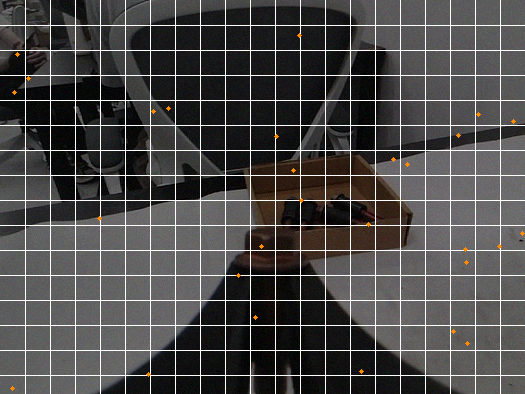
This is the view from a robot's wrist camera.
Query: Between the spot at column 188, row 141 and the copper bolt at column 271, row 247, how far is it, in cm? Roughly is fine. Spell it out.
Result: sixty-eight centimetres
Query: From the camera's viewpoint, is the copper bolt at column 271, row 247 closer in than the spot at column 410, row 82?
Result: yes
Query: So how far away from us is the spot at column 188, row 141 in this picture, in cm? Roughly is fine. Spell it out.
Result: seventy-seven centimetres
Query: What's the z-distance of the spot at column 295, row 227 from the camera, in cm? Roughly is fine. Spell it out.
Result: forty-five centimetres
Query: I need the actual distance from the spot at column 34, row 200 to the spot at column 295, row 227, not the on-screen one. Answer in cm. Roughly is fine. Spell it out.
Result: two hundred five centimetres
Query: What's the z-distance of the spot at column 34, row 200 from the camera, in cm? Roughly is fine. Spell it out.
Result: two hundred eleven centimetres
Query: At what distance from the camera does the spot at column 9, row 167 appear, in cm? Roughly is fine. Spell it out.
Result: two hundred fifty centimetres
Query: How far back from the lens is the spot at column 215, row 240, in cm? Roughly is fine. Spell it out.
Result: forty-five centimetres
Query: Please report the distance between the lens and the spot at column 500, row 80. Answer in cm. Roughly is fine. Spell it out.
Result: one hundred centimetres
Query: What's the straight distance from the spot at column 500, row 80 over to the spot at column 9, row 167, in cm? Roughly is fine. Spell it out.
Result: two hundred sixty-one centimetres
